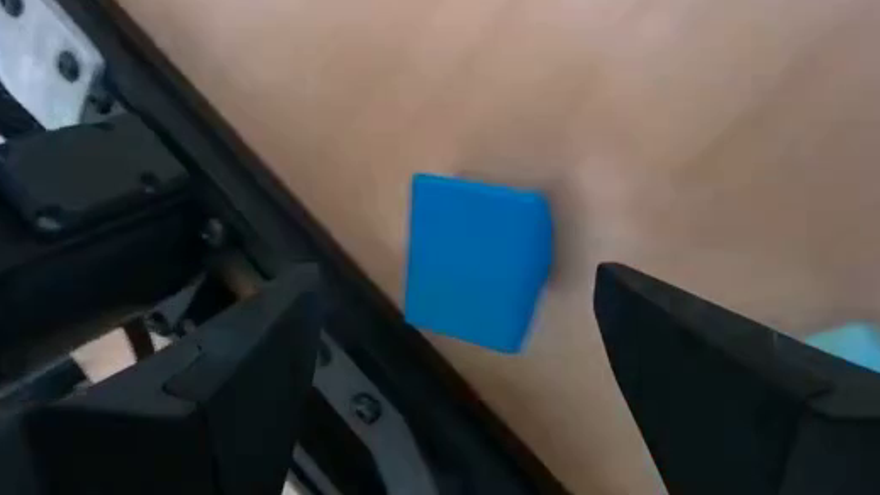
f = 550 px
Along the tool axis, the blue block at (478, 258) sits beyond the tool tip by 1.9 centimetres.
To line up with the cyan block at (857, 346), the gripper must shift right.
